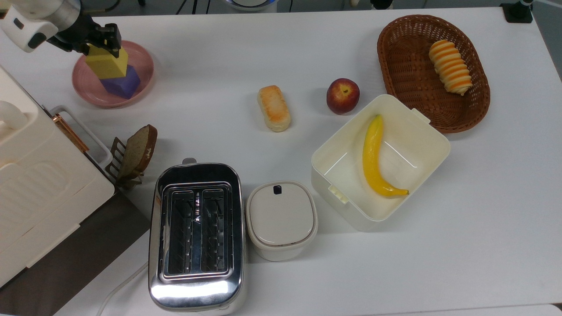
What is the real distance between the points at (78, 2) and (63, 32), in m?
0.059
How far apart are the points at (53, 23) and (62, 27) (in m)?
0.017
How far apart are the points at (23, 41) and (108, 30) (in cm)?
15.3
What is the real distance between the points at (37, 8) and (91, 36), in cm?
14.8
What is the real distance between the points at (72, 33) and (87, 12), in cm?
5.3
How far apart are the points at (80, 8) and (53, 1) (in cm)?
8.0
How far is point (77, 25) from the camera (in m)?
0.685
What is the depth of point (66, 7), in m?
0.634
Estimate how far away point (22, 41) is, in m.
0.636
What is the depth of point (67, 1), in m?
0.633
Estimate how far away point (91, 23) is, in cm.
72.2
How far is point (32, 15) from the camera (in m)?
0.610
